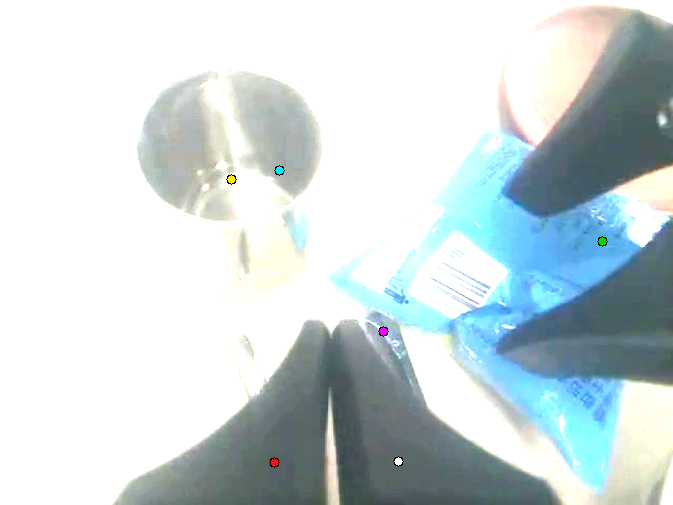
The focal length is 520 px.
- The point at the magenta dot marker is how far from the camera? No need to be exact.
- The point at the magenta dot marker sits about 23 cm away.
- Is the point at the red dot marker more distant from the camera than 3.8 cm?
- Yes.
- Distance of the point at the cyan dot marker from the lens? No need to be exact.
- It's about 23 cm away.
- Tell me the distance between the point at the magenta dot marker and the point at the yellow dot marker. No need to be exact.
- Approximately 10 cm.
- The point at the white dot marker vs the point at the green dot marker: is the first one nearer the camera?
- Yes.
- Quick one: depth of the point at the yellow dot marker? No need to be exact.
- 24 cm, roughly.
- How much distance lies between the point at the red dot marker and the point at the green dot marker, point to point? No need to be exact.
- roughly 19 cm
